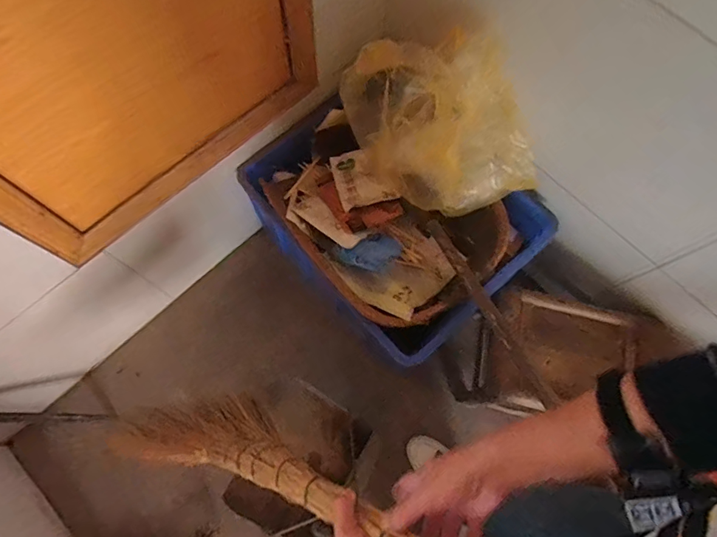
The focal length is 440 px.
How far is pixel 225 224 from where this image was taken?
1214 millimetres

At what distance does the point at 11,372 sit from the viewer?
3.294 feet

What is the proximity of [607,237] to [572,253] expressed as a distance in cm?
13.1

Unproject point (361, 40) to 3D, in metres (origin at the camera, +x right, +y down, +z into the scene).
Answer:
(0.007, -0.576, 1.122)

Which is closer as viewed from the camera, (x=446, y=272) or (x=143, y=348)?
(x=446, y=272)

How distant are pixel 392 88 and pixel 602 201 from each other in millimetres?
505

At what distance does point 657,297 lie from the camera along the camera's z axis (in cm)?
100.8

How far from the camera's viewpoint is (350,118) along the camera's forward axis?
35.70 inches

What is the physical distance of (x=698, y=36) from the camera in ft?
1.991

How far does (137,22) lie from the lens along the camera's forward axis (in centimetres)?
68.7

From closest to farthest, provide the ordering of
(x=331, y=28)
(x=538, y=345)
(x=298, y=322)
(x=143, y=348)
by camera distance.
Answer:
(x=538, y=345)
(x=331, y=28)
(x=143, y=348)
(x=298, y=322)

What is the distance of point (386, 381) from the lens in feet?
4.300

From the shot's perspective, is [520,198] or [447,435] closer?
[520,198]

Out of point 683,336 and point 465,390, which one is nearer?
point 683,336

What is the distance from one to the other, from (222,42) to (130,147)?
258 millimetres

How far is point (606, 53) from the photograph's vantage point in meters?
0.733

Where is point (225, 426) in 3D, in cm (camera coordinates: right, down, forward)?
(-22.8, 27.1, 76.3)

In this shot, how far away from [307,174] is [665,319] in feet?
3.014

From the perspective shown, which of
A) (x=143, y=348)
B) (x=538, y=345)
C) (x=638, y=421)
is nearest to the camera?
(x=638, y=421)

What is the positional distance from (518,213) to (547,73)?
33.0cm

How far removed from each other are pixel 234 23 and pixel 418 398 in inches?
40.06

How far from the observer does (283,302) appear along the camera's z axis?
1398mm

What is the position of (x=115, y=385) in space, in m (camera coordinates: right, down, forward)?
(-0.664, 0.319, 1.212)
